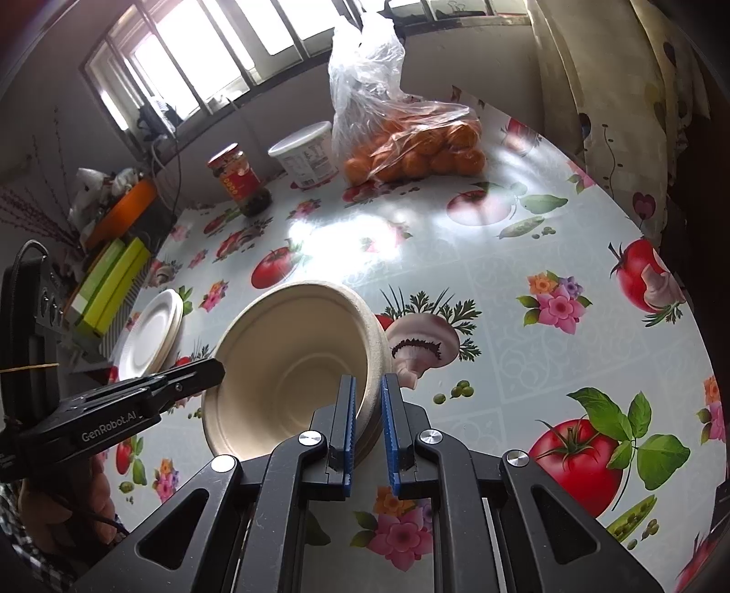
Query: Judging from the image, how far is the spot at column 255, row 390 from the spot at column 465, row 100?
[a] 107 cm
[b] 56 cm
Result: b
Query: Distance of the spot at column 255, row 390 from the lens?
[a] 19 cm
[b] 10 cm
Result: a
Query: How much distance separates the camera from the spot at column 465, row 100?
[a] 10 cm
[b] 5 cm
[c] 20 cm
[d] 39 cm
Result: d
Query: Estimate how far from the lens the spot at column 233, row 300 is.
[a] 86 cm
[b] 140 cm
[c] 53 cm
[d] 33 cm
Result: d
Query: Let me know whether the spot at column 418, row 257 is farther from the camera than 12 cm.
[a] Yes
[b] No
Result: a
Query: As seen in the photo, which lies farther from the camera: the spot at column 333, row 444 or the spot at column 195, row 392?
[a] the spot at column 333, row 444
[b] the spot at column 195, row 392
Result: b
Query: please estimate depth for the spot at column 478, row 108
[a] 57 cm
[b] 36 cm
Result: b
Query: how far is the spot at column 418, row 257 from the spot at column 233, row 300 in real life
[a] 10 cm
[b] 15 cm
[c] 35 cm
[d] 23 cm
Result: d
